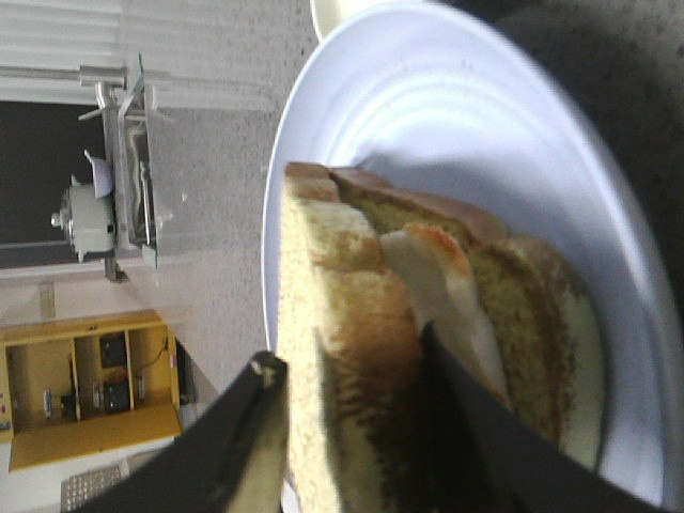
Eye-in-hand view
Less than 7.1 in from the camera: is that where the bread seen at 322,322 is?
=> yes
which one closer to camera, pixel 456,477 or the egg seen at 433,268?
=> Pixel 456,477, it seems.
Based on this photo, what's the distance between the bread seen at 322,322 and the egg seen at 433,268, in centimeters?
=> The distance is about 4.0 cm.
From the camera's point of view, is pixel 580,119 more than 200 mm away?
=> no
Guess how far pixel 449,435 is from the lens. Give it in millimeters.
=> It's about 91 mm away.
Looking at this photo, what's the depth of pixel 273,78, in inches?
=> Around 12.7 in.
